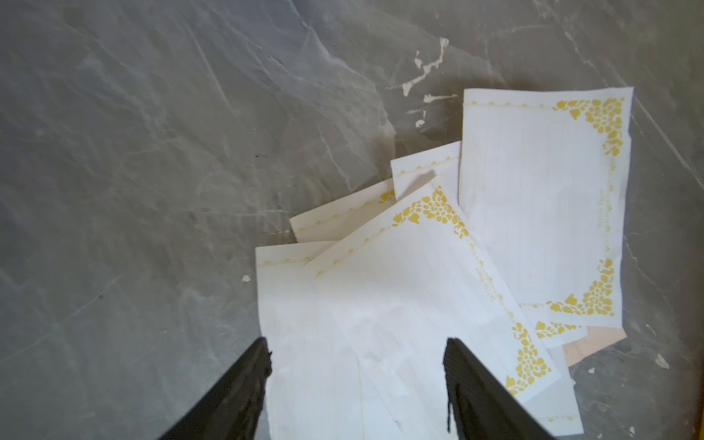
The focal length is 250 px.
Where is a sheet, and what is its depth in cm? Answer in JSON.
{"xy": [546, 145], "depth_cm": 16.2}
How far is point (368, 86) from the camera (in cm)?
17.8
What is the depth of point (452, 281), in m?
0.16
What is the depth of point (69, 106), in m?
0.14
